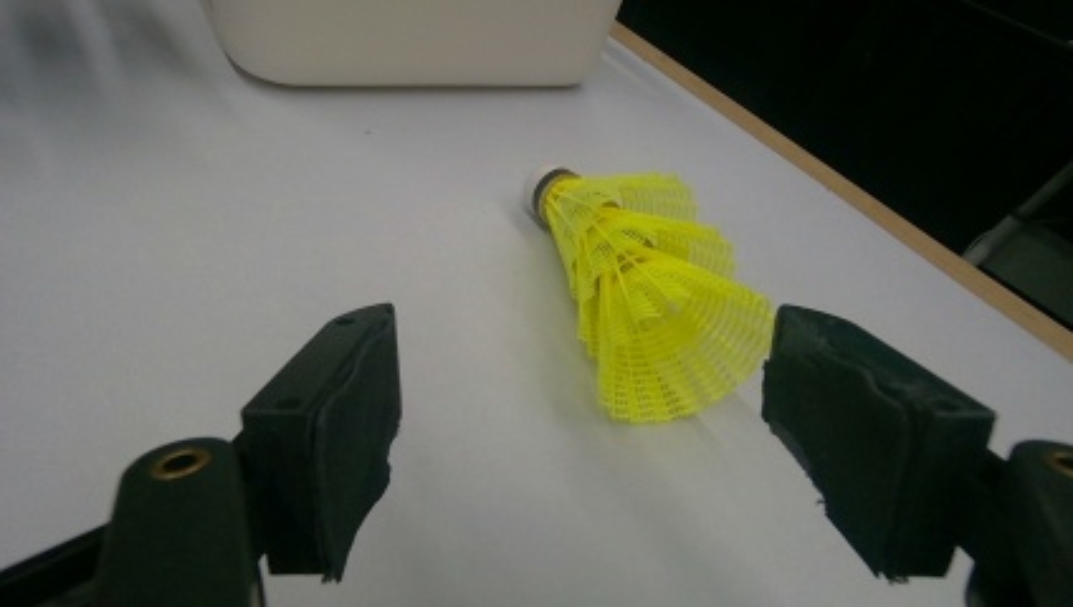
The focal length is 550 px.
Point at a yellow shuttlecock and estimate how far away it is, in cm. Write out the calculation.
Position in the image: (671, 345)
Edges: (620, 174), (704, 405)
Apparent span = √((704 − 620)² + (405 − 174)²) = 246 px
Real span ≈ 9.7 cm
Depth = focal length × real span ÷ apparent span = 550 × 9.7 ÷ 246 = 21.7 cm
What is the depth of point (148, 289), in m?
0.183
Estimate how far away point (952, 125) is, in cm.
126.0
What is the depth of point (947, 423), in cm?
6.5
